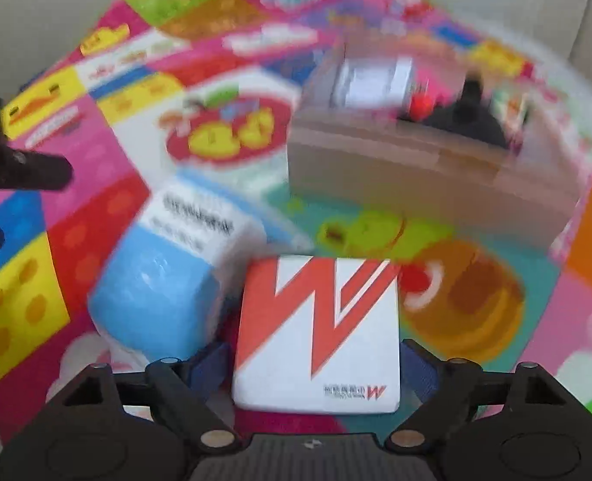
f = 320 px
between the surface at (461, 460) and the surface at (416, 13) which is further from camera the surface at (416, 13)
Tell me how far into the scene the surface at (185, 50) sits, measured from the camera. 17.4 inches
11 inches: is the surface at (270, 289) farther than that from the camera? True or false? false
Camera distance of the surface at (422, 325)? 6.4 inches
